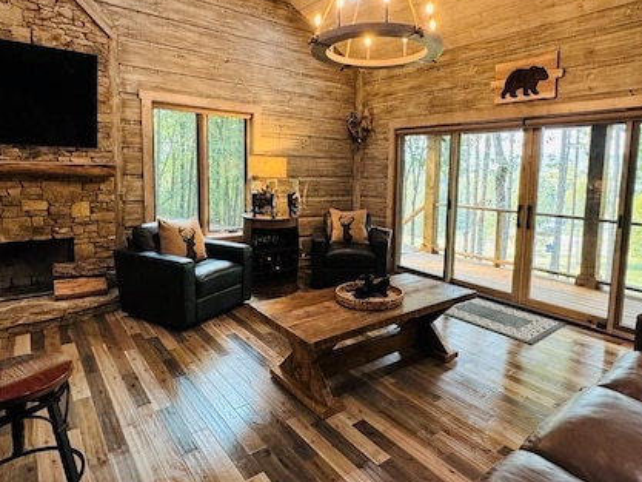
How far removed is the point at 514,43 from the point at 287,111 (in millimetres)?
2766

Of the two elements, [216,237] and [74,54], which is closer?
[74,54]

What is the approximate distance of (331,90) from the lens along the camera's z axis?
5.37 meters

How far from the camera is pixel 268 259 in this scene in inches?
180

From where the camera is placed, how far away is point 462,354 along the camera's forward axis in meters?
3.07

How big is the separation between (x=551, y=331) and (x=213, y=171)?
395 cm

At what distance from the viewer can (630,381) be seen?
5.76ft

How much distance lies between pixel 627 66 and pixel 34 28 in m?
5.11

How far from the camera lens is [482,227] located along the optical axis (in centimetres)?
483

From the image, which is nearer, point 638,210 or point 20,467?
point 20,467

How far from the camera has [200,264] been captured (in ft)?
12.6

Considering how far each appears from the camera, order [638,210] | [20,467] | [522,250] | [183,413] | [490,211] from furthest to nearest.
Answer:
[490,211] > [522,250] > [638,210] > [183,413] > [20,467]

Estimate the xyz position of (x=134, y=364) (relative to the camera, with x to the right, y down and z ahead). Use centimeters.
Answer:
(-131, 86, 296)

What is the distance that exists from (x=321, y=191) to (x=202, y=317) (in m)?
2.58

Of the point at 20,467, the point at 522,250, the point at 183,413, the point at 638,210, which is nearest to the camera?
the point at 20,467

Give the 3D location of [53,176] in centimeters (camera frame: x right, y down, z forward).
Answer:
(-243, -61, 369)

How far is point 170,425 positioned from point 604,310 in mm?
3833

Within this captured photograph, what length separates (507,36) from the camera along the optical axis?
3741mm

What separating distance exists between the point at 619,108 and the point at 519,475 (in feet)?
10.6

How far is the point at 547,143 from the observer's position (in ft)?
12.3

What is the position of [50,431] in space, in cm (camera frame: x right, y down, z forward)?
(-145, 101, 230)

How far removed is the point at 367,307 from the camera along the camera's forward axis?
8.19ft

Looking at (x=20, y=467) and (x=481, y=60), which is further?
(x=481, y=60)
